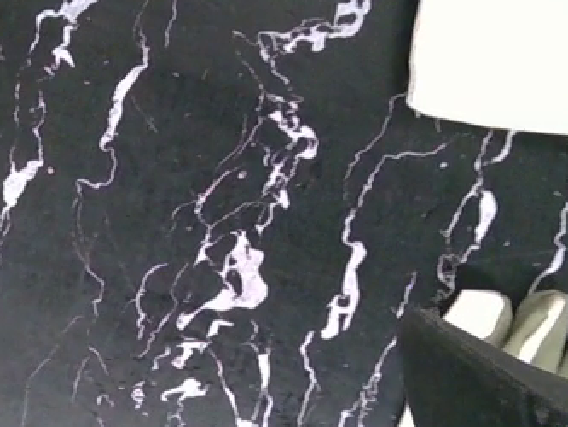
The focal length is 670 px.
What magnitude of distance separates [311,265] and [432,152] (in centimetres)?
8.7

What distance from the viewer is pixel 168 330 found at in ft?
1.098

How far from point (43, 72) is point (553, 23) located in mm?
266

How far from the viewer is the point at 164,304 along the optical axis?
336 mm

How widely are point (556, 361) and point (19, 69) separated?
312 mm

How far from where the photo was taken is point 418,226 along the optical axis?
1.176 feet

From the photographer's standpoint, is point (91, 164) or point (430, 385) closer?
point (430, 385)

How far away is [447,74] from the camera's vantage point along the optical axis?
360 mm

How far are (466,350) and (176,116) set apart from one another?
25.4 centimetres

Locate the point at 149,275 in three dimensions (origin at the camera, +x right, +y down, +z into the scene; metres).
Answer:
(-0.069, 0.032, 0.336)

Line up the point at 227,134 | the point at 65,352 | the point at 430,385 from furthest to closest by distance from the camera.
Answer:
the point at 227,134
the point at 65,352
the point at 430,385

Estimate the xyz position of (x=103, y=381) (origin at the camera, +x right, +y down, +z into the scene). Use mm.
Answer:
(-91, 85, 328)

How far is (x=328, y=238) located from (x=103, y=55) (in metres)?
0.151

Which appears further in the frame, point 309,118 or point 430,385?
point 309,118

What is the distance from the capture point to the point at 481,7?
366 millimetres

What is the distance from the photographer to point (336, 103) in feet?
1.175

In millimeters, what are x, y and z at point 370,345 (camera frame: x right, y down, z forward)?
(44, 68, 349)

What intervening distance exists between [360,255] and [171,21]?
15.7 centimetres

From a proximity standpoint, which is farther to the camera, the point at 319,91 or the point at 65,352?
the point at 319,91

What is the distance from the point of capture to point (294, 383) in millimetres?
341

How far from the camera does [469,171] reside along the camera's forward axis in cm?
36.5

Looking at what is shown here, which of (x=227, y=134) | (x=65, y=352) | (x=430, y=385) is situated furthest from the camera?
(x=227, y=134)

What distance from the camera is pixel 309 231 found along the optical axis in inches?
13.77
